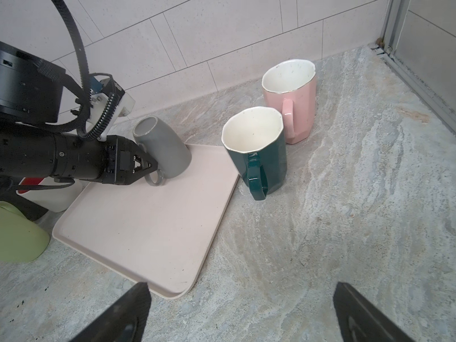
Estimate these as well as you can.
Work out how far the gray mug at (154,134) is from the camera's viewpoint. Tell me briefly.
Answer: Maybe 34.5 cm.
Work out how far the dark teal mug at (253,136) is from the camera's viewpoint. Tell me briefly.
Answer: Maybe 30.3 cm.
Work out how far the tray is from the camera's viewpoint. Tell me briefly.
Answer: Maybe 36.0 cm.
